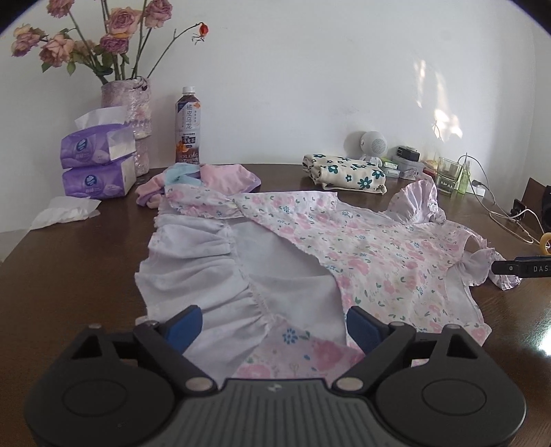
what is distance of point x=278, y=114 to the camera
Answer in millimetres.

639mm.

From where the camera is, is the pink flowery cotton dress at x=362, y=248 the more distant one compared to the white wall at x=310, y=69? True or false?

False.

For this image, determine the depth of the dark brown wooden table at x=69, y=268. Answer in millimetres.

239mm.

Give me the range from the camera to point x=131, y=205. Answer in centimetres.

39.6cm.

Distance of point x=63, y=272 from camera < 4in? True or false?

False.

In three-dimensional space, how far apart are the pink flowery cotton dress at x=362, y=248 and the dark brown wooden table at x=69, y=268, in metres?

0.375m.

